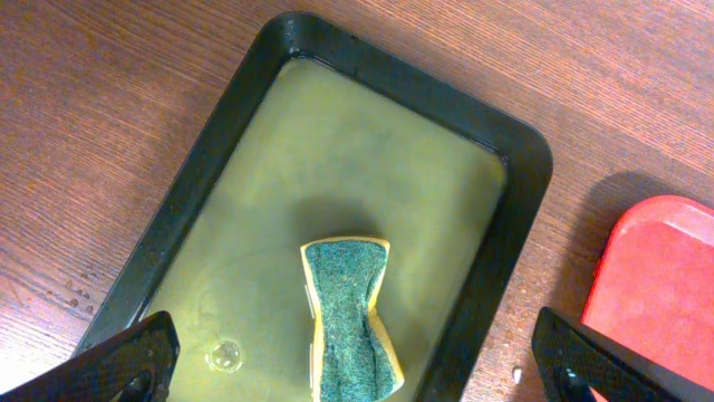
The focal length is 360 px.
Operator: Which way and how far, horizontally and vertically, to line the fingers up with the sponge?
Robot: right by 1 millimetre, then down by 99 millimetres
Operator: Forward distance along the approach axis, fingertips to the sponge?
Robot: 64 millimetres
